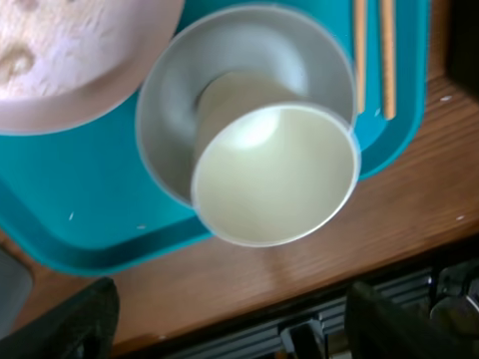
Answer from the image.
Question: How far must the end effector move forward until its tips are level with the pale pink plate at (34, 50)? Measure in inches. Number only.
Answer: 4.5

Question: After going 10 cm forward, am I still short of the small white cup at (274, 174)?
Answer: No.

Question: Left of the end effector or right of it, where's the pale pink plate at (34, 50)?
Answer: left

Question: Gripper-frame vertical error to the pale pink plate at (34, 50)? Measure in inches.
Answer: up 2.3

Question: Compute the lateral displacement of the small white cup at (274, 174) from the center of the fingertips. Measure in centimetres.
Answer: right 2.2

